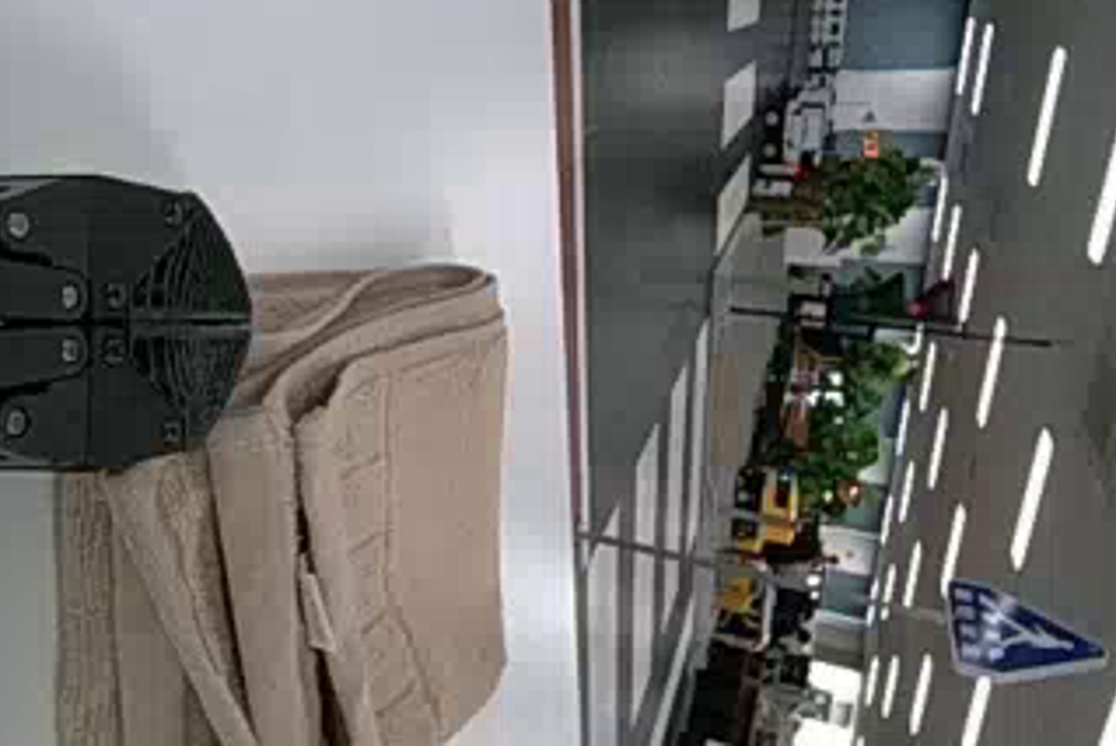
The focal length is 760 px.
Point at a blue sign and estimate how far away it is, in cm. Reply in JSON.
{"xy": [1012, 646], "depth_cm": 265.8}
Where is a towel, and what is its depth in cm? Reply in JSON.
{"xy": [281, 558], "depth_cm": 23.1}
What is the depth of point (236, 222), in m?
0.24
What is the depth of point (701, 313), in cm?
603.8
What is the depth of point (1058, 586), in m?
5.21
